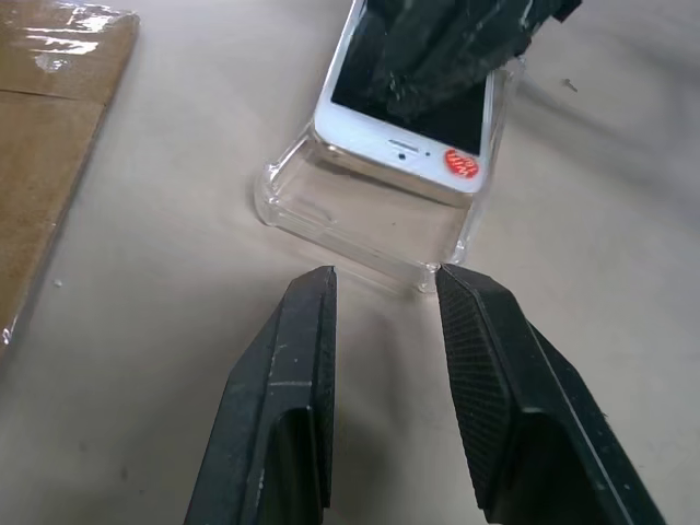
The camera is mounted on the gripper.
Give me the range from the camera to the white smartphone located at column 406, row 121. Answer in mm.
126 mm
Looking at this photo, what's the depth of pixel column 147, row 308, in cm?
9.8 cm
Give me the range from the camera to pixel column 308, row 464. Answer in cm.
6.7 cm
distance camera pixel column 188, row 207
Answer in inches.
4.4 in
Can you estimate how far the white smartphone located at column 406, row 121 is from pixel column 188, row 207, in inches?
2.6 in
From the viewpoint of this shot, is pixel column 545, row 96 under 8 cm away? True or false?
false
